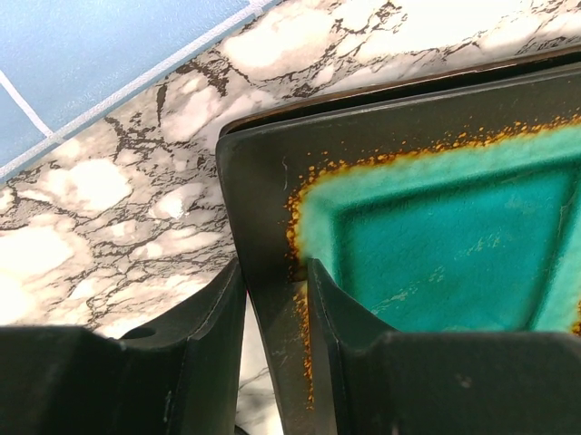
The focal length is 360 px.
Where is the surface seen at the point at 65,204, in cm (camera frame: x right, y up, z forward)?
(-9.3, 0.7, 14.4)

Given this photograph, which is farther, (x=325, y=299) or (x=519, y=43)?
(x=519, y=43)

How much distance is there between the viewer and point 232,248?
0.171 meters

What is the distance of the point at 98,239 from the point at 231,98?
8.5cm

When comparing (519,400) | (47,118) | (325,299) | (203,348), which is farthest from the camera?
(47,118)

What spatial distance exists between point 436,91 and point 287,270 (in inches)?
3.57

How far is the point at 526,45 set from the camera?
14.8 cm

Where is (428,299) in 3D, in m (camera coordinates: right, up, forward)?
(0.070, -0.040, 0.182)

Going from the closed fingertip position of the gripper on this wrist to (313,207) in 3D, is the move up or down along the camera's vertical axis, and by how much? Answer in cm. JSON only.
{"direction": "up", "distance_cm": 2.5}

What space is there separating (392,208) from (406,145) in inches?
1.10

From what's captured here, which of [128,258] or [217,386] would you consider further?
[128,258]

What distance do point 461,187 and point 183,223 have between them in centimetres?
12.2

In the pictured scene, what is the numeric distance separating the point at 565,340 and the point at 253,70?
0.414 ft

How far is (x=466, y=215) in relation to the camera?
0.160 metres

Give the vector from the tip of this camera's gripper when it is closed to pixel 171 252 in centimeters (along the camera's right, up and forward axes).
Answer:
(-5.0, 0.4, 1.6)

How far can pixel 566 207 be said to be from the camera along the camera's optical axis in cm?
17.0

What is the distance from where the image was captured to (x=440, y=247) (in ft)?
0.546

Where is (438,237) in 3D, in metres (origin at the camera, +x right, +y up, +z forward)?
(0.067, -0.007, 0.163)

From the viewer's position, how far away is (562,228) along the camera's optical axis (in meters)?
0.176

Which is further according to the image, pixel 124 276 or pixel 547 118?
pixel 124 276

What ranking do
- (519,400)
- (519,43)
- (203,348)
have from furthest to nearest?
(519,43) > (203,348) > (519,400)

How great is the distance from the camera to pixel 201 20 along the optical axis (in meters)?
0.114

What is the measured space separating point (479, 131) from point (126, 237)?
0.503 ft

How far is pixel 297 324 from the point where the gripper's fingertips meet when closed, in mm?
35

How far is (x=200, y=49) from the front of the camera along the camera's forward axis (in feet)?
0.391

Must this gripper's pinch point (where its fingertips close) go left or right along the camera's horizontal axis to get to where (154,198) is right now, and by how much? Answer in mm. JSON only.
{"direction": "left", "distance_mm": 52}

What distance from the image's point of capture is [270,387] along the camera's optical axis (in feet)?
0.768
